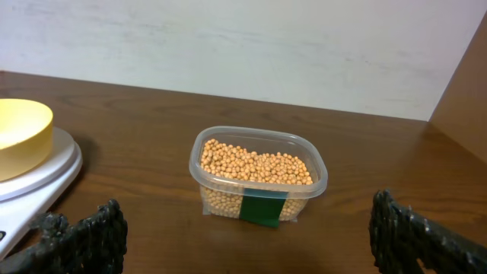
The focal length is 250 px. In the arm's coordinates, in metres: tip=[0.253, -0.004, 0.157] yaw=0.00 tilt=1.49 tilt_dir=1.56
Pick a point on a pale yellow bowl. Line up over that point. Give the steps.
Pale yellow bowl: pixel (26, 115)
Where the gripper would land: below the picture
Gap right in the picture ≈ -0.258 m
Gap up in the picture ≈ 0.206 m
Picture right, in the arm's axes = (cos(yaw), sin(yaw)) = (cos(0.00), sin(0.00)) = (1.000, 0.000)
Picture up, in the arm's axes = (-sin(yaw), cos(yaw)) = (0.000, 1.000)
Move = gap right × picture right + gap up × picture up = -0.258 × (1.000, 0.000) + 0.206 × (0.000, 1.000) = (-0.258, 0.206) m
Target = tip + move = (0.253, -0.004) + (-0.258, 0.206) = (-0.005, 0.202) m
Distance to move = √((-0.258)² + 0.206²) = 0.330 m
Lined up before the move (within 0.02 m)? 0.330 ≥ 0.02, so no
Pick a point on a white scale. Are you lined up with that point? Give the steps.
White scale: pixel (31, 191)
Where the gripper would land: below the picture
Gap right in the picture ≈ -0.211 m
Gap up in the picture ≈ 0.133 m
Picture right, in the arm's axes = (cos(yaw), sin(yaw)) = (cos(0.00), sin(0.00)) = (1.000, 0.000)
Picture up, in the arm's axes = (-sin(yaw), cos(yaw)) = (0.000, 1.000)
Move = gap right × picture right + gap up × picture up = -0.211 × (1.000, 0.000) + 0.133 × (0.000, 1.000) = (-0.211, 0.133) m
Target = tip + move = (0.253, -0.004) + (-0.211, 0.133) = (0.042, 0.129) m
Distance to move = √((-0.211)² + 0.133²) = 0.249 m
Lined up (within 0.02 m)? 0.249 ≥ 0.02, so no
